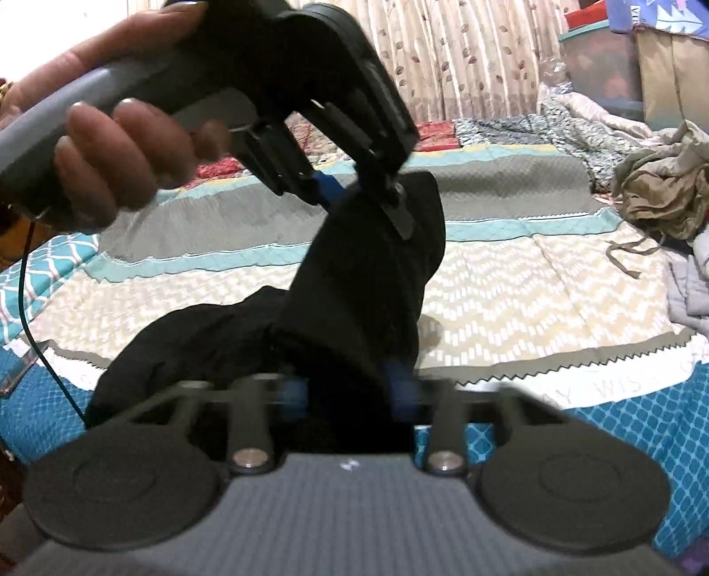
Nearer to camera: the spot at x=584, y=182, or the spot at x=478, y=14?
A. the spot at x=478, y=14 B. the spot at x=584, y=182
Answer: B. the spot at x=584, y=182
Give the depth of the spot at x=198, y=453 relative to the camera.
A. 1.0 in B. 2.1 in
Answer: B. 2.1 in
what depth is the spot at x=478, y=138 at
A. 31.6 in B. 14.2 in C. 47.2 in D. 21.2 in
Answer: A. 31.6 in
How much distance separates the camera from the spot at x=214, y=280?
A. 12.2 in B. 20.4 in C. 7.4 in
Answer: B. 20.4 in
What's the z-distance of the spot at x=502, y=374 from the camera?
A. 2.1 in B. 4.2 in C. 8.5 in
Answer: C. 8.5 in
